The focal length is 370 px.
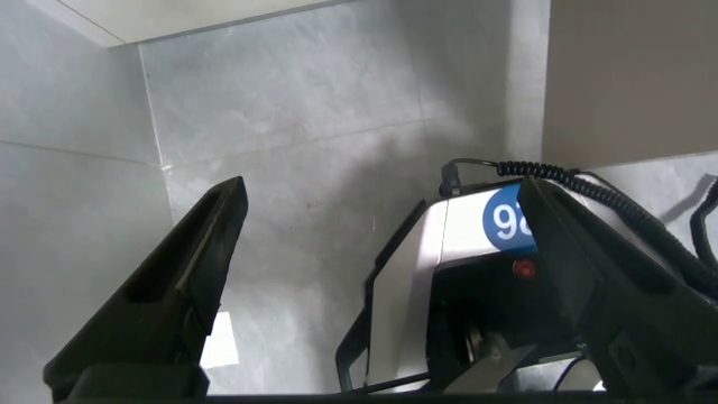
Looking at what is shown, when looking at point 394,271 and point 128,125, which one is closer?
point 394,271

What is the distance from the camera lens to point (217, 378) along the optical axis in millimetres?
791

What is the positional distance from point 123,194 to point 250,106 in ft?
0.98

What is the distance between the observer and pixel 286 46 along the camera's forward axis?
76.5 centimetres

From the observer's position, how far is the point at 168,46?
772 millimetres

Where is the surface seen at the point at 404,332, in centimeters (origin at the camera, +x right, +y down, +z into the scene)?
(6.5, 17.9, 52.1)

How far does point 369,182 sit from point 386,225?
0.10m

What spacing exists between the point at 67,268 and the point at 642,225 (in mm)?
819

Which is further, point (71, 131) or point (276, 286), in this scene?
point (276, 286)

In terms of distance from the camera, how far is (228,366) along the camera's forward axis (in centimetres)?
79.4

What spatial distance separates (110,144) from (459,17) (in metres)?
0.71

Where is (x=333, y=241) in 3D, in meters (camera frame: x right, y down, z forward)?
(-0.052, 0.074, 0.776)

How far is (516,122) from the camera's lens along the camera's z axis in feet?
2.50

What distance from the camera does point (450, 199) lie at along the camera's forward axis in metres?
0.52

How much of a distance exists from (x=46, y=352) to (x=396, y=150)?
64.3cm

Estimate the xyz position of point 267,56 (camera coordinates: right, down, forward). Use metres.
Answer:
(-0.191, -0.315, 0.769)

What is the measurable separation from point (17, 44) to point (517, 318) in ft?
2.61

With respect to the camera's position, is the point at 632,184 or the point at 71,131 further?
the point at 632,184

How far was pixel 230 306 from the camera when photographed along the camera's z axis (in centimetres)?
78.7

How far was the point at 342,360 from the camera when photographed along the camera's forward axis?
55.9 centimetres

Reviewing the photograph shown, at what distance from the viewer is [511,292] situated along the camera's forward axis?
52.1cm
